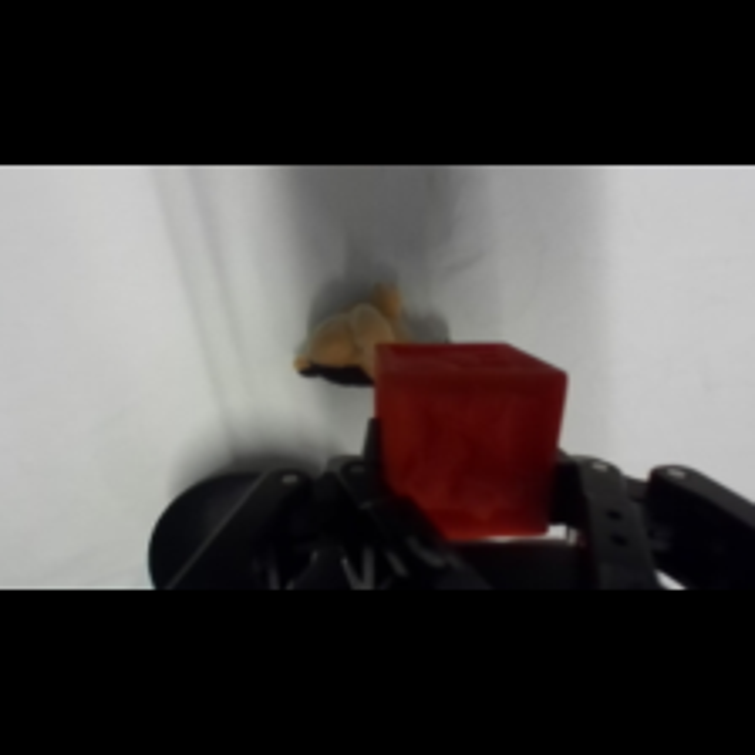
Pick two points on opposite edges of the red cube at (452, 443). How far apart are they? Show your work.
Actual size ≈ 5.2 cm
Edges: (382, 443), (557, 443)
Size in pixels = 557 − 382 = 175 px
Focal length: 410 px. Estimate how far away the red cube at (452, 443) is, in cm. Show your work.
Distance = focal length × actual size ÷ size in pixels = 410 × 5.2 ÷ 175 = 12.2 cm
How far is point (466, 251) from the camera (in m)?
0.320
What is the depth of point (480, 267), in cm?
32.3
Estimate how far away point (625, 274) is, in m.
0.329
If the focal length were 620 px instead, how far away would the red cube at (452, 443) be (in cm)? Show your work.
Distance = focal length × actual size ÷ size in pixels = 620 × 5.2 ÷ 175 = 18.4 cm
